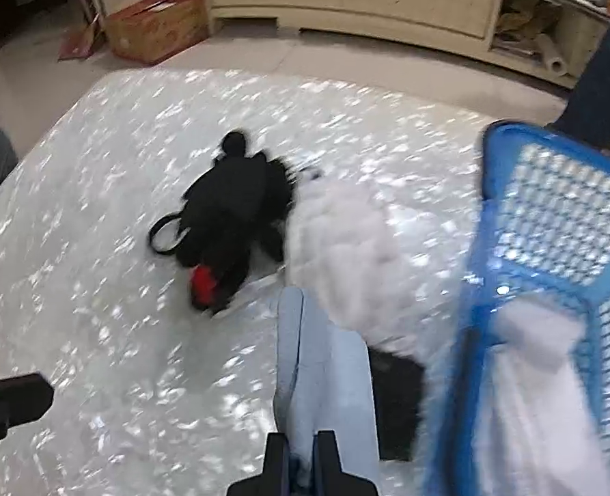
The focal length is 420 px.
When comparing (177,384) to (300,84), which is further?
(300,84)

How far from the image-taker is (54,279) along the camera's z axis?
342 mm

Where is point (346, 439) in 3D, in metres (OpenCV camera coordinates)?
(0.013, 0.056, 0.113)

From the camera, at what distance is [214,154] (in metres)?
0.433

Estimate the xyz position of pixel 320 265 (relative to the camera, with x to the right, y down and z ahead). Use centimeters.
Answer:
(1.1, 1.3, 31.2)

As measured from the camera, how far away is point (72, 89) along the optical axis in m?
1.521

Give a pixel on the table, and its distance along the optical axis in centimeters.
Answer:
[131, 350], 29.6 centimeters

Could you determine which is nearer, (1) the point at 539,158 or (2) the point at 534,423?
(2) the point at 534,423

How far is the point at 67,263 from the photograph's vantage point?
13.85 inches

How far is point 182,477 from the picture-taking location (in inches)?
9.34

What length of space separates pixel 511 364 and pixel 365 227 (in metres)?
0.151

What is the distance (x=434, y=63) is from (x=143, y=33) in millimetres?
1101

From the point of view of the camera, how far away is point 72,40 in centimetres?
175.9

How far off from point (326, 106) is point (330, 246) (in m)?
0.240

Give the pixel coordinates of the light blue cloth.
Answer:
[330, 378]

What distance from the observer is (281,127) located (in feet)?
1.506

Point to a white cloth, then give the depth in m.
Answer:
[535, 439], 0.206 m

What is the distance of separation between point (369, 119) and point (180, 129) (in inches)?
8.54

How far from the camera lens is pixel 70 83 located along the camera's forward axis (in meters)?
1.567

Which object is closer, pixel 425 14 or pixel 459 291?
pixel 459 291
